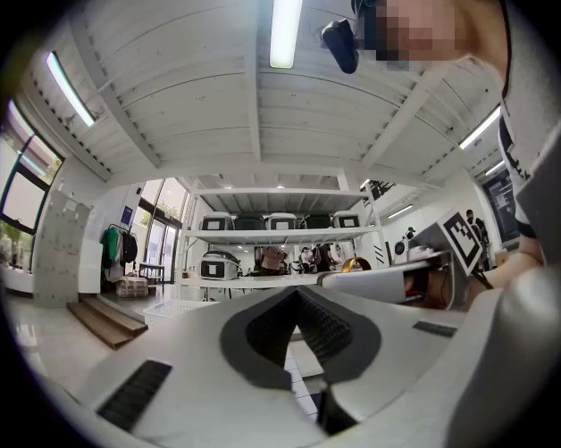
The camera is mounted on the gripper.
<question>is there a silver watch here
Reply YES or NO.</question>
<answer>NO</answer>
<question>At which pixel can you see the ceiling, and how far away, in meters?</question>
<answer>column 220, row 111, 1.27 m</answer>
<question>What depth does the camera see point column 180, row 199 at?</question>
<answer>About 4.50 m</answer>
